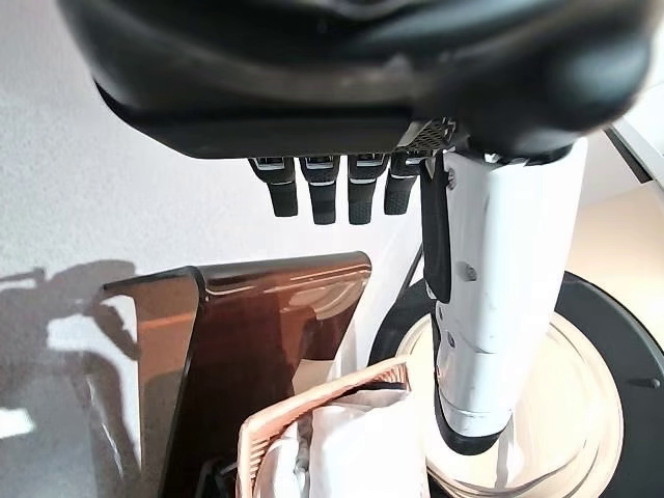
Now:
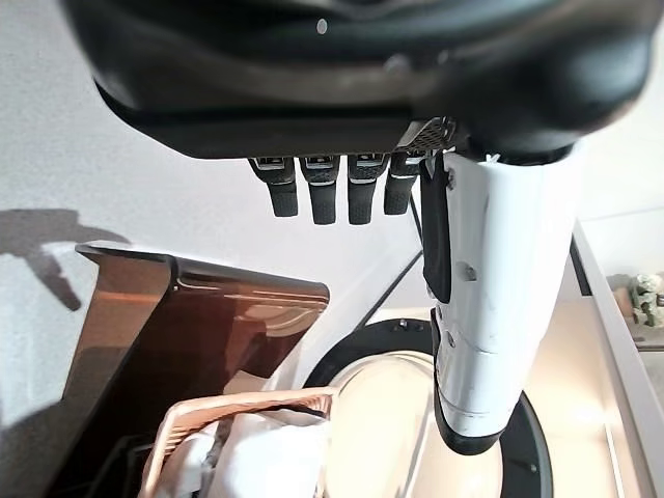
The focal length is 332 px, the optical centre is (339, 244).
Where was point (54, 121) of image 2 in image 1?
[39, 167]
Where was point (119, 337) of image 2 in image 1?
[176, 361]
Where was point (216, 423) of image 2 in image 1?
[295, 424]
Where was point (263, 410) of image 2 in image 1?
[338, 397]
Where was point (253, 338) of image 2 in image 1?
[305, 326]
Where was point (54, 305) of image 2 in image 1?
[105, 347]
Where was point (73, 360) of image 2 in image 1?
[139, 395]
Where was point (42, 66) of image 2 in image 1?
[7, 115]
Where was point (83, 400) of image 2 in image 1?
[162, 430]
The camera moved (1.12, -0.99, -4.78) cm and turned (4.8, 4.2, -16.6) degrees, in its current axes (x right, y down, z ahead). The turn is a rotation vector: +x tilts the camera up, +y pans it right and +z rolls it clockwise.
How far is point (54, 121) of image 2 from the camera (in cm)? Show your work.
Match in image 1: (39, 167)
Lens distortion: small
With the camera's turn undone = (39, 167) rotated by (-4.8, -4.2, 16.6) degrees = (34, 102)
Disparity in x = 34 - 54 = -20 px
Pixels from centre = 34 - 339 = -305 px
Depth = (focal length * move right - pixels from centre * move ahead) / disparity = (332 * 1.12 - (-305) * (-4.78)) / (-20) = (371.84 - 1457.9) / (-20) = -1086.06 / (-20) = 54.3 cm
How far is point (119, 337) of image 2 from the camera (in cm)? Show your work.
Match in image 1: (176, 361)
Lens distortion: small
With the camera's turn undone = (176, 361) rotated by (-4.8, -4.2, 16.6) degrees = (106, 339)
Disparity in x = 106 - 119 = -13 px
Pixels from centre = 106 - 339 = -233 px
Depth = (focal length * move right - pixels from centre * move ahead) / disparity = (332 * 1.12 - (-233) * (-4.78)) / (-13) = (371.84 - 1113.74) / (-13) = -741.9 / (-13) = 57.1 cm
